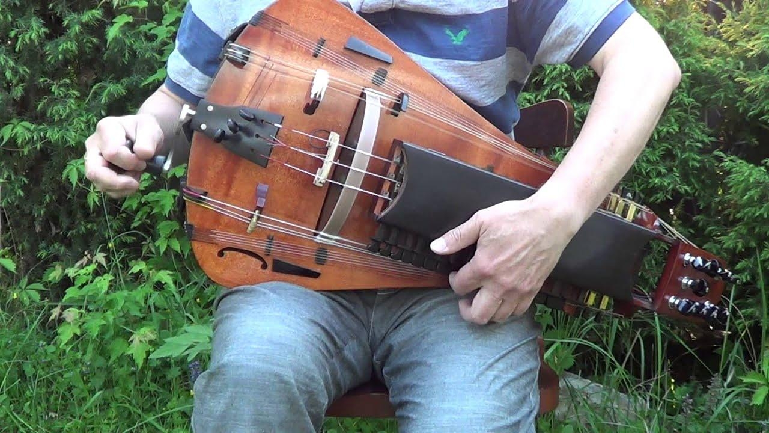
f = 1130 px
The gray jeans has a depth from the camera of 1.22 m.
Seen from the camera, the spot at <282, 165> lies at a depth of 1.20 m.
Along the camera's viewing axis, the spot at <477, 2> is 1.23 m out.
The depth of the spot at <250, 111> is 1.18 m.
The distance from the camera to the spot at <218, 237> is 1.21 m.
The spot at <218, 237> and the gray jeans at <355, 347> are 0.19 m apart.
